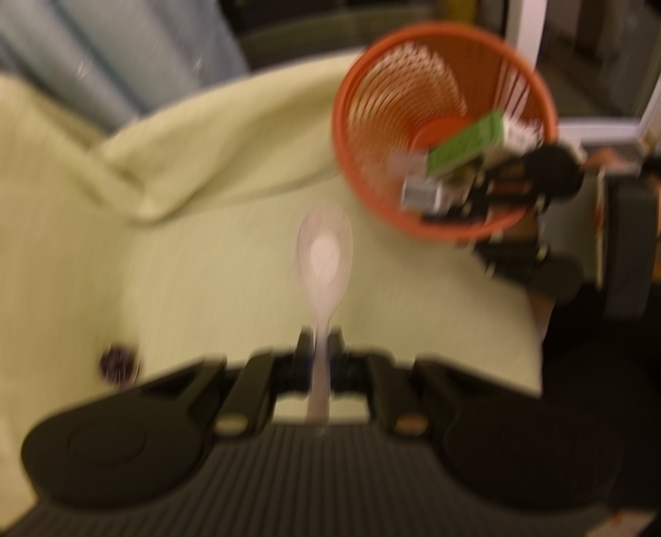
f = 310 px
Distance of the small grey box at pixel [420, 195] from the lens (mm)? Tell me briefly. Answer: Roughly 277 millimetres.
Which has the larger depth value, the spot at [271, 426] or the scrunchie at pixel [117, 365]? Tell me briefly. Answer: That's the scrunchie at pixel [117, 365].
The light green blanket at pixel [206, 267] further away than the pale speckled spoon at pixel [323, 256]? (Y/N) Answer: Y.
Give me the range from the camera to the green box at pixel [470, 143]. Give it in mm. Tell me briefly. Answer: About 223 millimetres.
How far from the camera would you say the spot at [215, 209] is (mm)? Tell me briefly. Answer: The depth is 450 millimetres.
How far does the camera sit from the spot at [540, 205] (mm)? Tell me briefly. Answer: The spot at [540, 205] sits about 190 millimetres away.
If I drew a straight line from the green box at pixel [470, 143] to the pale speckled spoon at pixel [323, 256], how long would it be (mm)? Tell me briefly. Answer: 166 millimetres
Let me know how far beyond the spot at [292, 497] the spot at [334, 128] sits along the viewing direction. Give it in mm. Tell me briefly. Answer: 258 millimetres farther.
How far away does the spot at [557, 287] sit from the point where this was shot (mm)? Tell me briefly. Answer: The depth is 231 millimetres.
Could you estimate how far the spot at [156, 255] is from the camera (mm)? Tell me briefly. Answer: The spot at [156, 255] sits about 434 millimetres away.
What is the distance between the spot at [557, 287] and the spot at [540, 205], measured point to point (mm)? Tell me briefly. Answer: That's roughly 96 millimetres.
